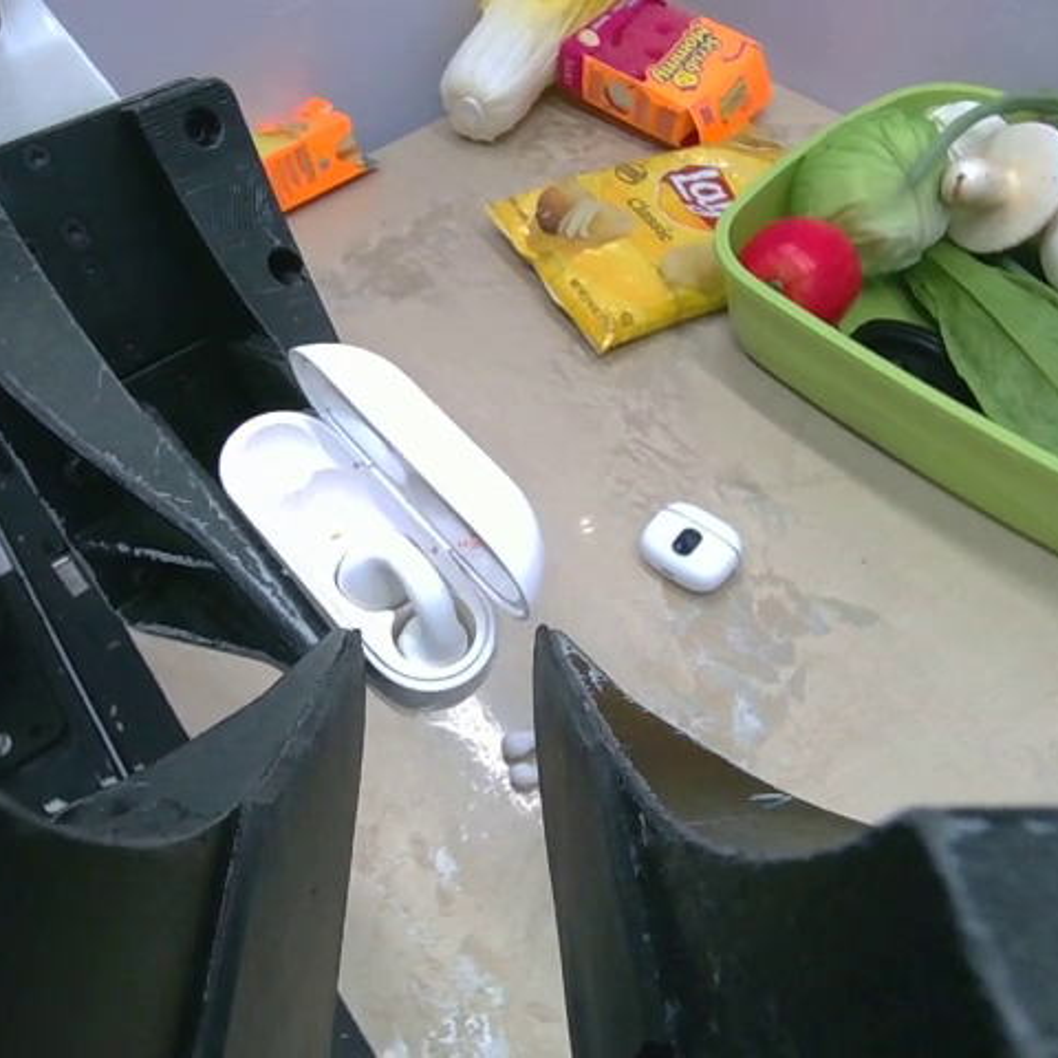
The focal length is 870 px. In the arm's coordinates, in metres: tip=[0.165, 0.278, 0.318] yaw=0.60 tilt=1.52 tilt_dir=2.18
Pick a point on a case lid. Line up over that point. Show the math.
Case lid: pixel (358, 391)
Where the gripper would land: (447, 646)
Offset right in the image ≈ -0.013 m
Offset up in the image ≈ 0.037 m
Image right, in the arm's axes = (cos(yaw), sin(yaw)) = (cos(0.60), sin(0.60)) = (0.825, 0.565)
Image up, in the arm's axes = (-sin(yaw), cos(yaw)) = (-0.565, 0.825)
Move = offset right × image right + offset up × image up = -0.013 × (0.825, 0.565) + 0.037 × (-0.565, 0.825) = (-0.032, 0.023) m
Target = tip + move = (0.165, 0.278) + (-0.032, 0.023) = (0.133, 0.301) m
Length of the move = √((-0.032)² + 0.023²) = 0.039 m
Lined up before the move (within 0.02 m)? 0.039 ≥ 0.02, so no
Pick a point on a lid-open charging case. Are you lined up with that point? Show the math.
Lid-open charging case: pixel (347, 472)
Where the gripper would land: (447, 646)
Offset right in the image ≈ -0.018 m
Offset up in the image ≈ 0.032 m
Image right, in the arm's axes = (cos(yaw), sin(yaw)) = (cos(0.60), sin(0.60)) = (0.825, 0.565)
Image up, in the arm's axes = (-sin(yaw), cos(yaw)) = (-0.565, 0.825)
Move = offset right × image right + offset up × image up = -0.018 × (0.825, 0.565) + 0.032 × (-0.565, 0.825) = (-0.033, 0.016) m
Target = tip + move = (0.165, 0.278) + (-0.033, 0.016) = (0.132, 0.294) m
Length of the move = √((-0.033)² + 0.016²) = 0.037 m
Lined up (within 0.02 m)? 0.037 ≥ 0.02, so no
